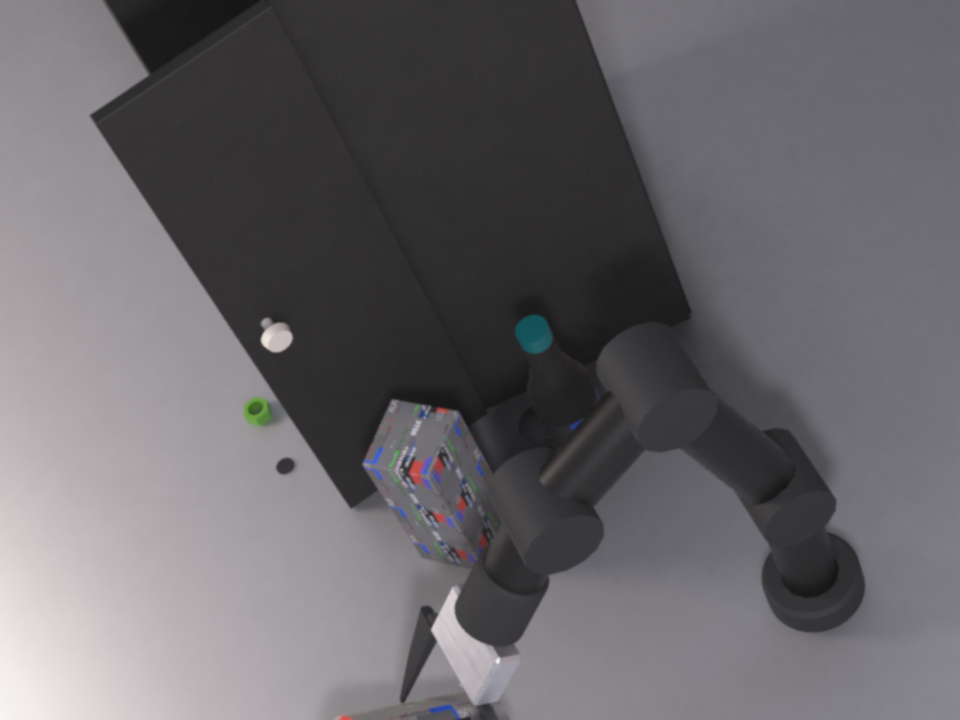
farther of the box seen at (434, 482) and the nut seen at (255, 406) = The nut
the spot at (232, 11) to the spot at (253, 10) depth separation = 0.42 m
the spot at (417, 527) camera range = 2.10 m
